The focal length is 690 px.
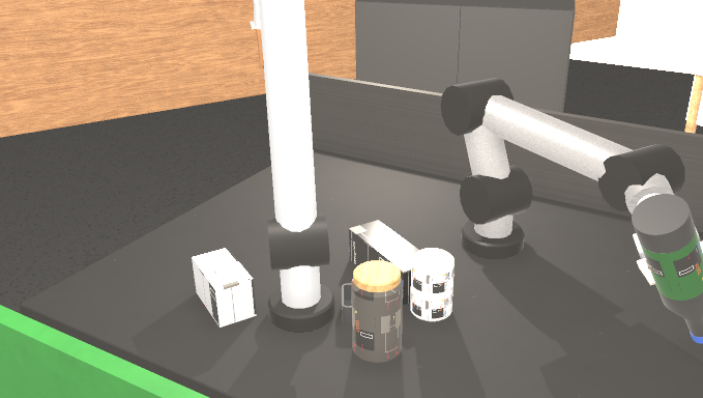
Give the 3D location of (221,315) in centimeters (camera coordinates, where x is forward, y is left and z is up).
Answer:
(118.9, 22.2, -19.9)

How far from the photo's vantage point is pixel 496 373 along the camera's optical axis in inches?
42.14

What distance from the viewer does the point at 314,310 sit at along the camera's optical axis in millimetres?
1177

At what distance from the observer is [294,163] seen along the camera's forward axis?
1.093 metres

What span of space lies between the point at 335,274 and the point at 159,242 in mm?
401

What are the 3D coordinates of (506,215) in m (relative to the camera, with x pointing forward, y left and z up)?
(1.368, -0.310, -0.032)

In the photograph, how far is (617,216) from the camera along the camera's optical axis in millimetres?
1542

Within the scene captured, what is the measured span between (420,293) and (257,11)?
0.652 m

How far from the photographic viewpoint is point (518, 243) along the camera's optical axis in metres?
1.379

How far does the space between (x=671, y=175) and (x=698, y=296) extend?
25.7 centimetres

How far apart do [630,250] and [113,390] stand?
3.615 feet

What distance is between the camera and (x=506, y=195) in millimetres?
1338

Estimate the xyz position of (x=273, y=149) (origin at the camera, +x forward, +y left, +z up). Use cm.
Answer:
(109.9, 12.3, 7.8)

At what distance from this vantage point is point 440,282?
115.9 centimetres

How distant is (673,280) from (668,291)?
3.4 centimetres

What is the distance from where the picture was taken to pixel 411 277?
1.191m

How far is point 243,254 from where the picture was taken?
1.423 meters
